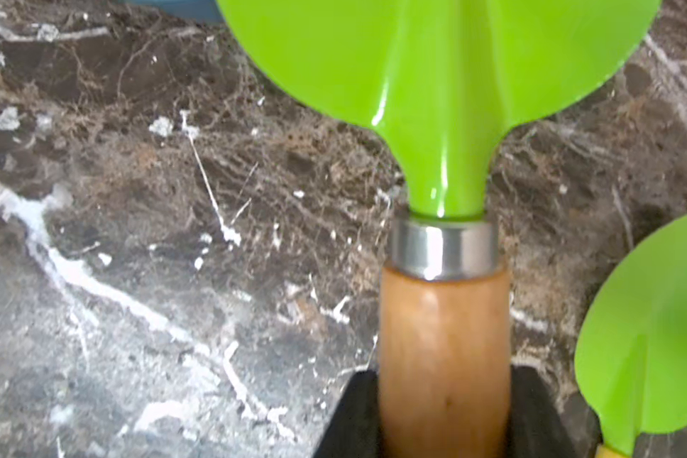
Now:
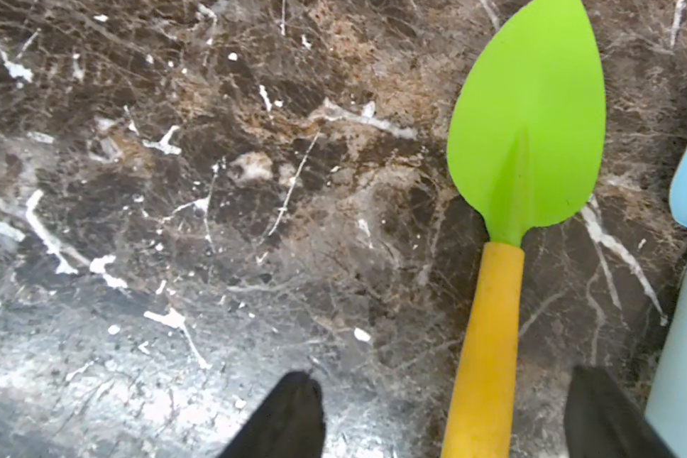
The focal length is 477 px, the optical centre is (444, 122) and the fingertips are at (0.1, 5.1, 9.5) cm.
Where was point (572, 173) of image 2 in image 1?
[685, 391]
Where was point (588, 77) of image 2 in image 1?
out of view
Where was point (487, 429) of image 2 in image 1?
out of view
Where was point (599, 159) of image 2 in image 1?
out of view
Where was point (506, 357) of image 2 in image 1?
out of view
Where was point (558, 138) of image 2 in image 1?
[676, 351]
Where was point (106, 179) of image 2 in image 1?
[288, 338]
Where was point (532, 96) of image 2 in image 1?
[658, 311]
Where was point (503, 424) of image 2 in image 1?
out of view
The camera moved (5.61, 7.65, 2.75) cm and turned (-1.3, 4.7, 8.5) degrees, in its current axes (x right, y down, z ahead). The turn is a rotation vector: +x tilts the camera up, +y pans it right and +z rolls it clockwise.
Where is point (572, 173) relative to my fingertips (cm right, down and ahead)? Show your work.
In image 1: (685, 391)
Lens distortion: small, but non-square pixels can throw off triangulation
Depth by eye ≈ 21.7 cm
Right of the camera = (x - centre x) * depth / focal length = (572 - 444) * 21.7 / 477 = 5.8 cm
Down from the camera = (y - centre y) * depth / focal length = (173 - 122) * 21.7 / 477 = 2.3 cm
From the fingertips = (right, down, depth) - fingertips = (5.8, 2.3, 21.7) - (0.1, 5.1, 9.5) = (5.7, -2.8, 12.2) cm
Between the fingers? no
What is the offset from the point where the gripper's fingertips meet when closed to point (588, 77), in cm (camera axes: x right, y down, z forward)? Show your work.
In image 1: out of view, so can't triangulate
Depth by eye ≈ 21.9 cm
Right of the camera ≈ 6.6 cm
Down from the camera ≈ -1.9 cm
From the fingertips = (right, down, depth) - fingertips = (6.6, -1.9, 21.9) - (0.1, 5.1, 9.5) = (6.5, -7.0, 12.4) cm
Between the fingers? no
